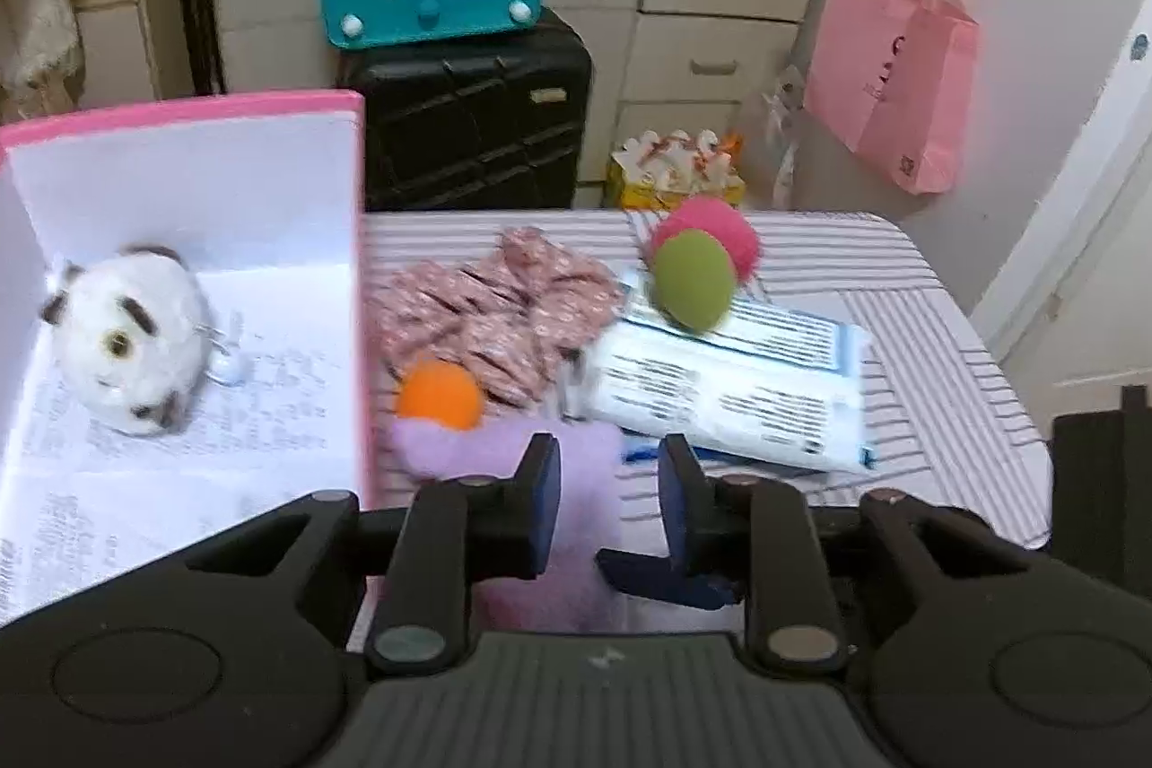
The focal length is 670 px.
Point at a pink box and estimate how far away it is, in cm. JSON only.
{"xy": [172, 117], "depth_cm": 26.6}
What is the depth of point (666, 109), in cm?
128.0
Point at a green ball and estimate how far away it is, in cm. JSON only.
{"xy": [693, 283], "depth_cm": 31.7}
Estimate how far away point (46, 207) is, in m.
0.268
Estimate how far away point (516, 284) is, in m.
0.331
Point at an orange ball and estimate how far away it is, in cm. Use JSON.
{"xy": [439, 393], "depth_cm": 27.2}
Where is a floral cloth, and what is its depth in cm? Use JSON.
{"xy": [504, 306], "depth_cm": 32.2}
